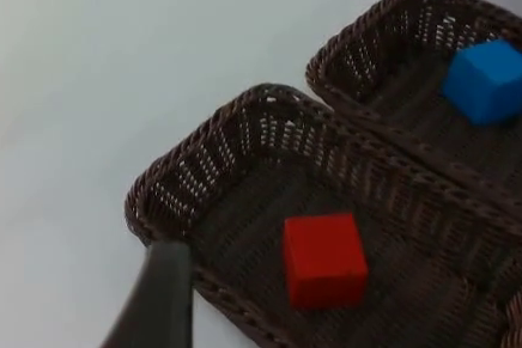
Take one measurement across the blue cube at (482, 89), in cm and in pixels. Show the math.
Physical size ≈ 7.0 cm
Endpoints: (463, 115), (515, 49)
Size in the image = √((515 - 463)² + (115 - 49)²) = 84 px
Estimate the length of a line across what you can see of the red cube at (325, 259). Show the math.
Physical size ≈ 7.0 cm
Endpoints: (321, 215), (330, 309)
Size in the image = √((330 - 321)² + (309 - 215)²) = 94 px
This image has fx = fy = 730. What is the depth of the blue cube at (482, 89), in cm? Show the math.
Depth = focal length × physical size / size in the image = 730 × 7.0 / 84 = 60.8 cm
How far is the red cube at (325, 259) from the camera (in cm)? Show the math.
Depth = focal length × physical size / size in the image = 730 × 7.0 / 94 = 54.4 cm
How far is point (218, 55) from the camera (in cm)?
75.7
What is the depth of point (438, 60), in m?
0.702
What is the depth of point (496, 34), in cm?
66.5
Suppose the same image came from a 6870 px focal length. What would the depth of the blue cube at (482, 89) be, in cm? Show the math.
Depth = focal length × physical size / size in the image = 6870 × 7.0 / 84 = 572.5 cm
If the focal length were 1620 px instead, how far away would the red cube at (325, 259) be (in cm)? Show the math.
Depth = focal length × physical size / size in the image = 1620 × 7.0 / 94 = 120.6 cm
